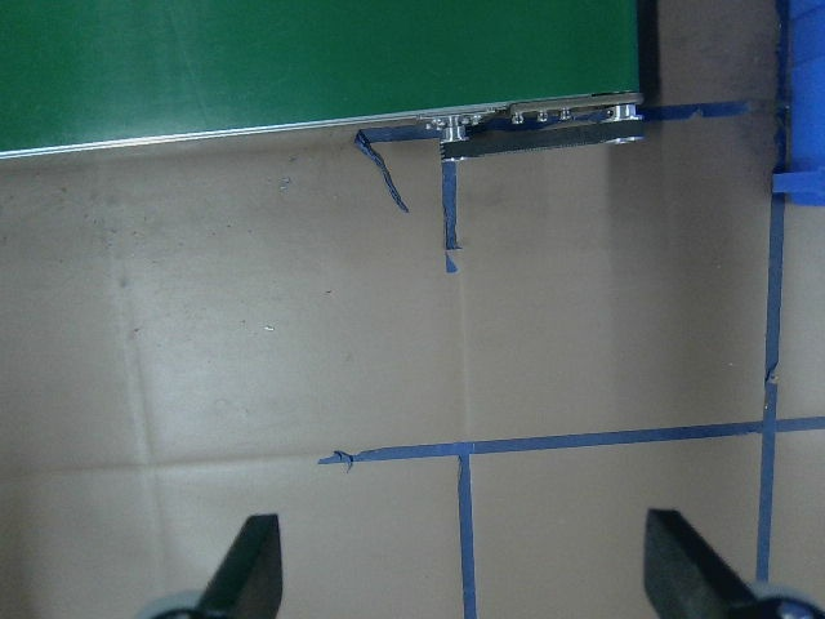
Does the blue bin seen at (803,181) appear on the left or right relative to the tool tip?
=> Right, I think.
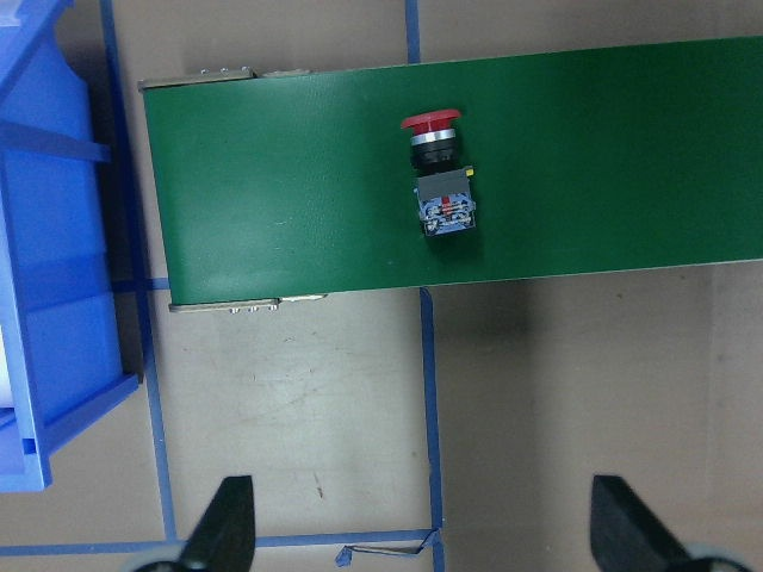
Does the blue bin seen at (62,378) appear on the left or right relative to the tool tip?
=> Left, I think.
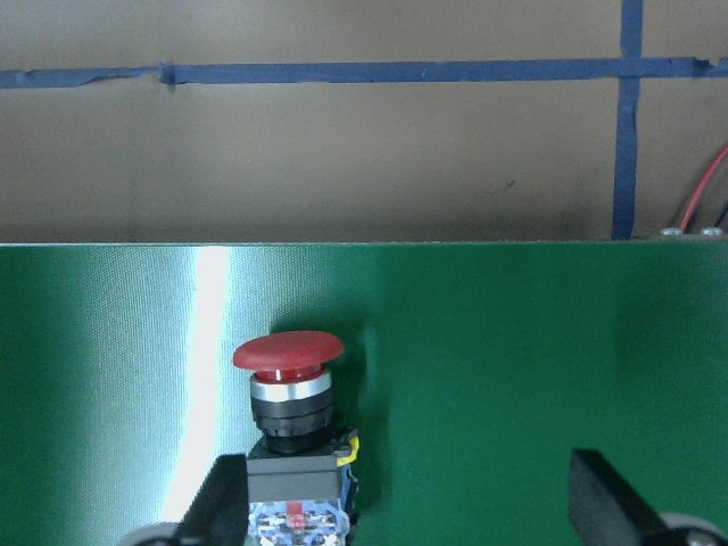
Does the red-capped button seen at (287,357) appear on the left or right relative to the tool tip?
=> Left, I think.
